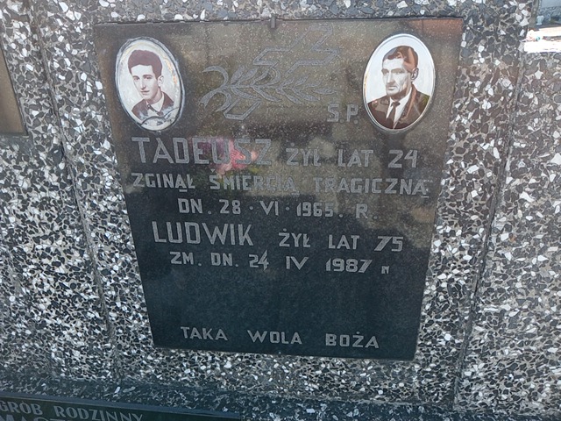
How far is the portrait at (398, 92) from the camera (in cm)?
57.1
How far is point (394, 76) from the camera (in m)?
0.56
